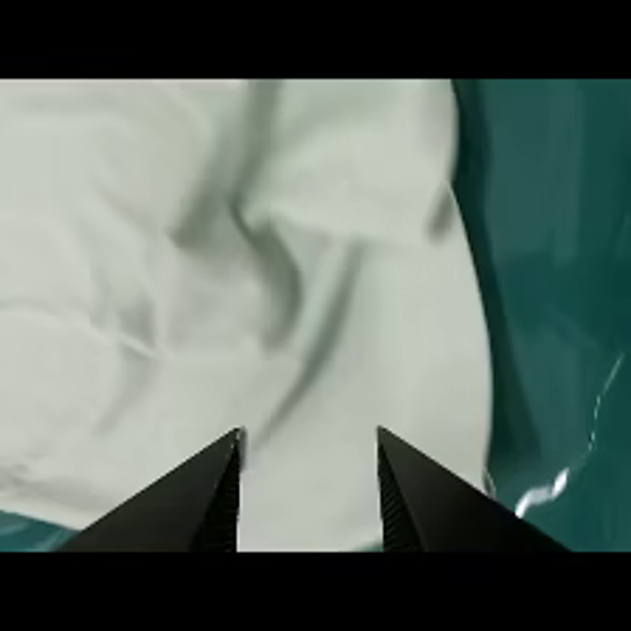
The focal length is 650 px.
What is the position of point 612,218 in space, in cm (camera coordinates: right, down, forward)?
(13.3, -5.2, 25.4)

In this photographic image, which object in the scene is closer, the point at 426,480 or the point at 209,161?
the point at 426,480

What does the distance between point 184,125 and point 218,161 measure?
0.084ft

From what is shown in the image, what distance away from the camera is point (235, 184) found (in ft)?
1.04

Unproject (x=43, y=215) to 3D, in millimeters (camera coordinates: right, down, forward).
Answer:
(-132, -77, 370)

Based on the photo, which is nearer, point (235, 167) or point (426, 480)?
point (426, 480)

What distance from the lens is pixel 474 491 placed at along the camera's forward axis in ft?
0.41

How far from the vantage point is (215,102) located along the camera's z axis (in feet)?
1.02

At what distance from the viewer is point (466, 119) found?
0.877 ft

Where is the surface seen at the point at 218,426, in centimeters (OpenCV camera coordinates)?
(-3.1, 4.3, 36.1)

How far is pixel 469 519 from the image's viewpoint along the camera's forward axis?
0.11m

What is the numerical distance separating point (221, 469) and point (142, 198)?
23.6 centimetres

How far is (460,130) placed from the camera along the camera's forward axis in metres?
0.27

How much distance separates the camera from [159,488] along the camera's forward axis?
12.9cm

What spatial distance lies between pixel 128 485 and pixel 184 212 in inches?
6.93

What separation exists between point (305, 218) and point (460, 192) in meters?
0.07

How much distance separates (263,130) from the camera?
0.999ft

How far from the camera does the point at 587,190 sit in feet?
0.84

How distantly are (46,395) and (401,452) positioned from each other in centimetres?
31.5

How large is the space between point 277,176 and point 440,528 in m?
0.23

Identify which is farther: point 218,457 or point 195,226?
point 195,226
